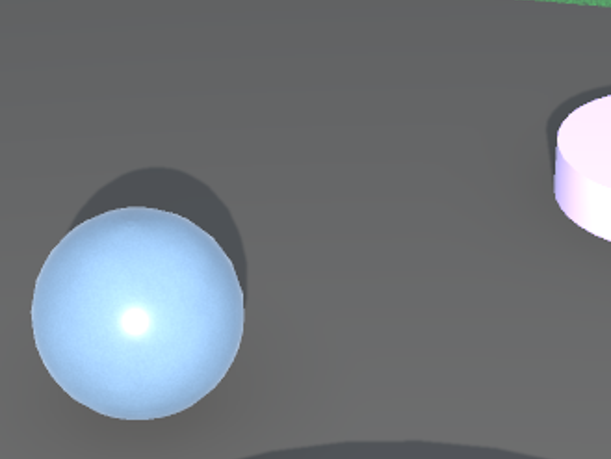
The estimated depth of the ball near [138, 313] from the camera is 48.1 cm.
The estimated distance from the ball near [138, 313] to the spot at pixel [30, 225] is 13.5 cm.
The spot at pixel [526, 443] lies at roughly 50.6 cm from the camera.
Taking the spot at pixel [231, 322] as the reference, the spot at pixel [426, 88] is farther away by 18.0 cm.
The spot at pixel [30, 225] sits 60.5 cm from the camera.
